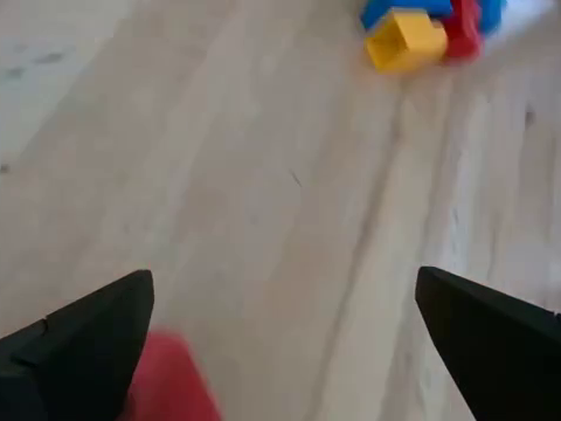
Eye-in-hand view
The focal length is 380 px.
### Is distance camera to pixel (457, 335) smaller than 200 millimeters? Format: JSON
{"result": true}

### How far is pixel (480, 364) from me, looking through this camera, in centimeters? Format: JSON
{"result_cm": 8.5}

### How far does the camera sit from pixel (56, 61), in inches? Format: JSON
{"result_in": 7.3}

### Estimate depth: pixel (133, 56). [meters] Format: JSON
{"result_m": 0.207}

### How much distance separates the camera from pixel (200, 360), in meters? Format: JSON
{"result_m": 0.179}

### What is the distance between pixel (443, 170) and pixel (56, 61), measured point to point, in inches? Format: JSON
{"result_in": 10.6}

